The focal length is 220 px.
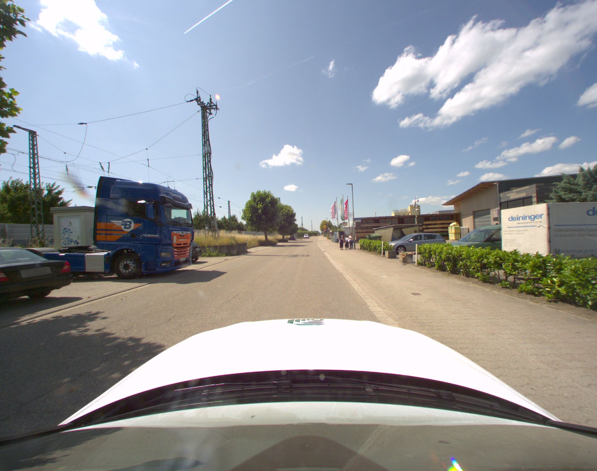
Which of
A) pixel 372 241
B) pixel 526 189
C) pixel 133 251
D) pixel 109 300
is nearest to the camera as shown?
pixel 109 300

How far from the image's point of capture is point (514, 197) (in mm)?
32395

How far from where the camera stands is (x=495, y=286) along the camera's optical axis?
19.0 feet

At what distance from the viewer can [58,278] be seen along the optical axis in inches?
220

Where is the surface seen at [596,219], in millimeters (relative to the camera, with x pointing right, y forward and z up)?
(7427, 5654, 357)

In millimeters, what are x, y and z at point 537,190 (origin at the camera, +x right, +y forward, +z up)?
(29875, 28364, 5514)

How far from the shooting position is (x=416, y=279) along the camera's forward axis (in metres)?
7.08

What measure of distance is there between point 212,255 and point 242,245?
3462mm

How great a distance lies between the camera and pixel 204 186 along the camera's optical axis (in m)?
20.6

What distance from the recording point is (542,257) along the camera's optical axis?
4.86 metres

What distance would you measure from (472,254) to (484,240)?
116 inches

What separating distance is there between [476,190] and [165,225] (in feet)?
159

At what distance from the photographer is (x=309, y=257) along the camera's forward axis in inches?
636

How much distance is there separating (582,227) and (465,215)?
1920 inches

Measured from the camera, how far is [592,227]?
5.66 m

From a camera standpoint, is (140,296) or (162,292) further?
(162,292)

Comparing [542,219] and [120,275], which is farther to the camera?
[120,275]

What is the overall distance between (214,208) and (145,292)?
15.3 m

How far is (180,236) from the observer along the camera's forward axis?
9459 millimetres

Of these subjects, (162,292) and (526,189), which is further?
(526,189)

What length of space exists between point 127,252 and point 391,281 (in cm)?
1008

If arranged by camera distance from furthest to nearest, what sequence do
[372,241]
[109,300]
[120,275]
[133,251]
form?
[372,241] > [120,275] > [133,251] > [109,300]

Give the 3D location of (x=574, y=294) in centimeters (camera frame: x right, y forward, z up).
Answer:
(515, 423, -113)
